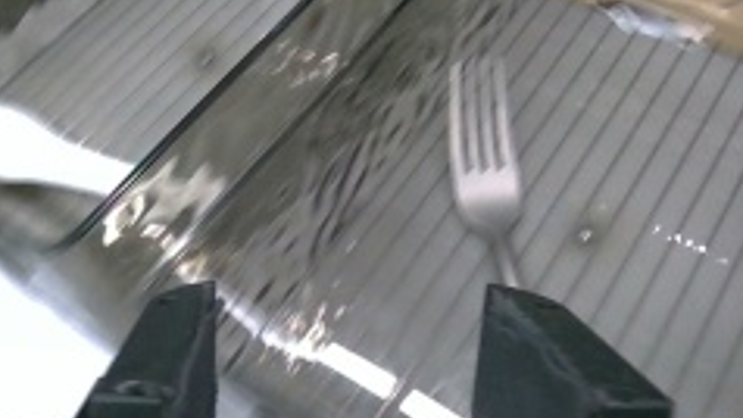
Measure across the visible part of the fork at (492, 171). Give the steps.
Real size ≈ 2.4 cm
Edges: (454, 171), (519, 171)
Size in the image = 519 − 454 = 65 px
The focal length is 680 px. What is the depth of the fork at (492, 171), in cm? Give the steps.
Distance from the camera = focal length × real size ÷ size in the image = 680 × 2.4 ÷ 65 = 25.1 cm
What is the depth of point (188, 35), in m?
0.311
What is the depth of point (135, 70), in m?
0.305
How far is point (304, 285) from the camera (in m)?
0.243
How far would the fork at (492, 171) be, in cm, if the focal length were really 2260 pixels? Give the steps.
Distance from the camera = focal length × real size ÷ size in the image = 2260 × 2.4 ÷ 65 = 83.4 cm
